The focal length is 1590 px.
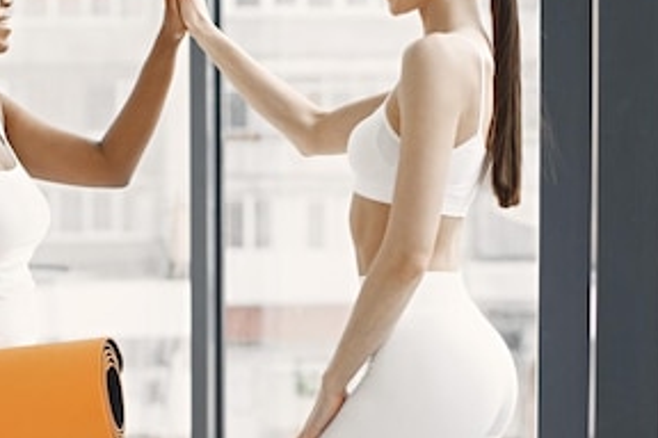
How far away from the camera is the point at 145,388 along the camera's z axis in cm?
386

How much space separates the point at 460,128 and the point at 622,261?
31cm

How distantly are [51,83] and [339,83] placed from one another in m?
0.70

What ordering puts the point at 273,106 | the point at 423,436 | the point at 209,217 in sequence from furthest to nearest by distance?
the point at 209,217 > the point at 273,106 > the point at 423,436

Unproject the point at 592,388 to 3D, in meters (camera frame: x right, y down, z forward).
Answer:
(0.41, 0.26, 2.50)

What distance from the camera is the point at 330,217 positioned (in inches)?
150

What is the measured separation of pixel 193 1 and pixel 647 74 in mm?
784

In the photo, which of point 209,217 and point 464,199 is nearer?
point 464,199

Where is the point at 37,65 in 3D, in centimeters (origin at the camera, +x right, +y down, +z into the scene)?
(-71, -38, 382)

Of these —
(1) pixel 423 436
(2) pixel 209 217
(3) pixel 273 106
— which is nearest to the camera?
(1) pixel 423 436

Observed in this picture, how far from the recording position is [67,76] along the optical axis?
3823 millimetres

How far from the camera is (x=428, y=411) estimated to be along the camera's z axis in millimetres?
2361

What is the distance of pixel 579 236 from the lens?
2.64m

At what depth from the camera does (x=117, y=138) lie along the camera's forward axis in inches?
105

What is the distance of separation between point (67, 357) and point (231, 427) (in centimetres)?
174

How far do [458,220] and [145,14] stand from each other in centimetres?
155

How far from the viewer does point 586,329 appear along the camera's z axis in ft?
8.64

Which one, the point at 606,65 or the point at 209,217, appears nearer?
the point at 606,65

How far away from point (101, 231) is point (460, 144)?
1.63 meters

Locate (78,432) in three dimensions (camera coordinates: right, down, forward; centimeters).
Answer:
(-34, 29, 217)

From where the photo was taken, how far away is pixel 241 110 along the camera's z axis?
12.5 feet

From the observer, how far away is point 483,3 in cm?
357
